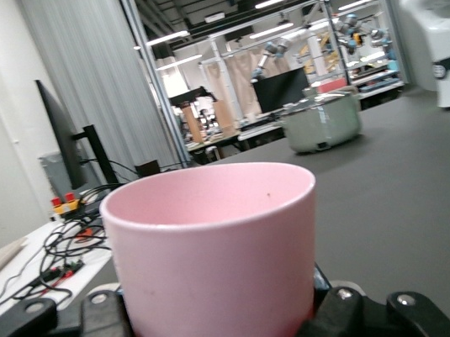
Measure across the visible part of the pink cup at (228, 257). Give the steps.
Physical size ~ 5.9 cm
Opposite edges: (113, 257), (314, 257)
Size in the image = 314 - 113 = 201 px
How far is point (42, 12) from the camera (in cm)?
259.9
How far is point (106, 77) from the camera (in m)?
2.662
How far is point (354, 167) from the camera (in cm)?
72.2
